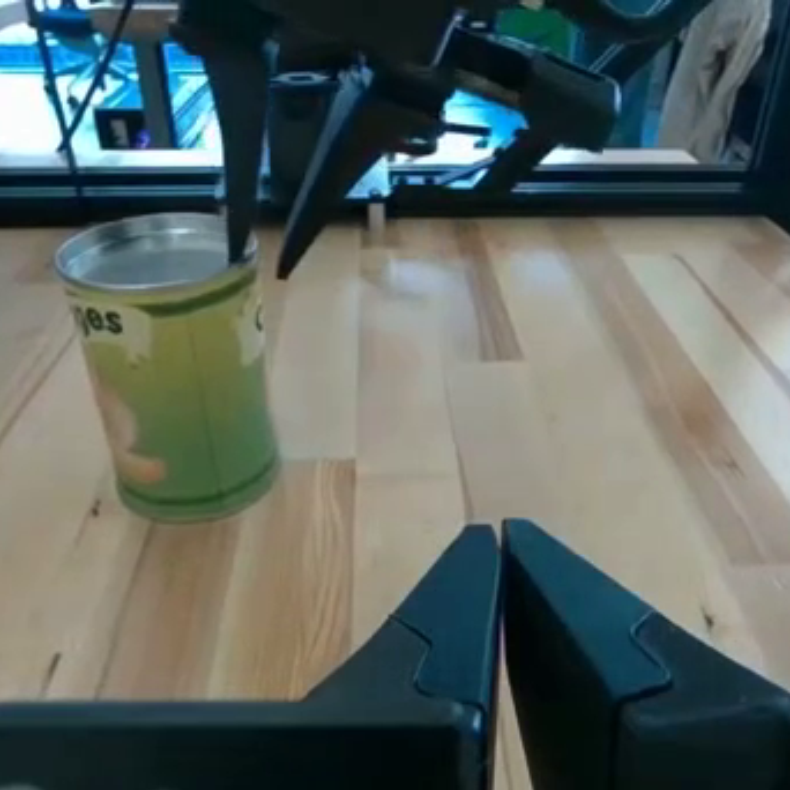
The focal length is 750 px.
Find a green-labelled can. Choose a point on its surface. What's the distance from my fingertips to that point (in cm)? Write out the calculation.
Where the fingertips would meet: pixel (494, 554), depth ≈ 11.0 cm
Green-labelled can: pixel (169, 315), depth ≈ 24.3 cm
Forward = object depth - fingertip depth = 24.3 - 11.0 = 13.3 cm
Right of the fingertips ≈ -9.3 cm
Down from the fingertips ≈ -5.4 cm
Total distance = sqrt(forward^2 + right^2 + down^2) = sqrt(13.3^2 + (-9.3)^2 + (-5.4)^2) = 17.1 cm
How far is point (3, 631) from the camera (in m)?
0.24
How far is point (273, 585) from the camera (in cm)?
26.2
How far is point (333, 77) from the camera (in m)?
0.52
